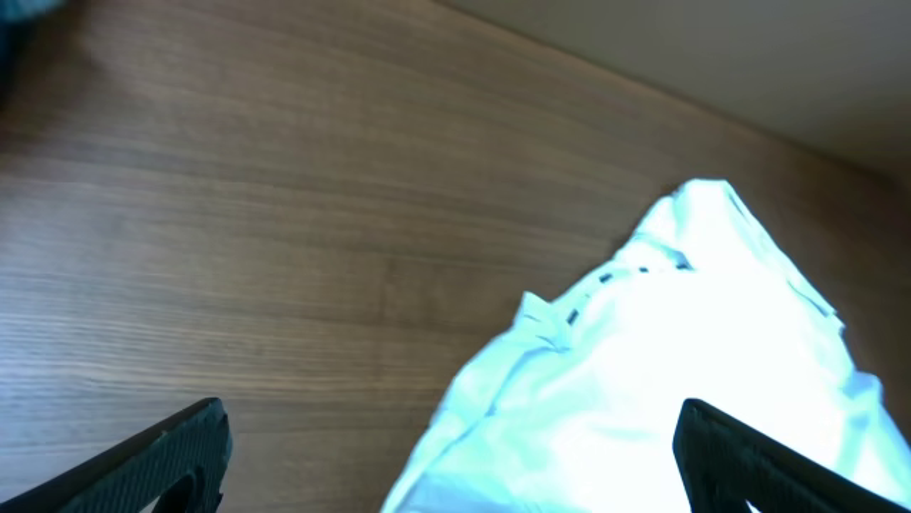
Operator question: is the white garment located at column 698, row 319 to the gripper's left in this view? Return a boolean. -> false
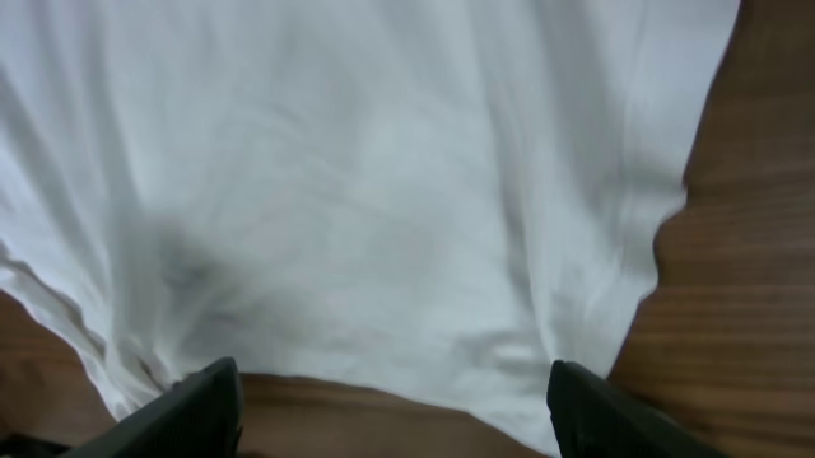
Operator question: is the white garment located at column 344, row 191 to the gripper's left in this view? Return a boolean. -> true
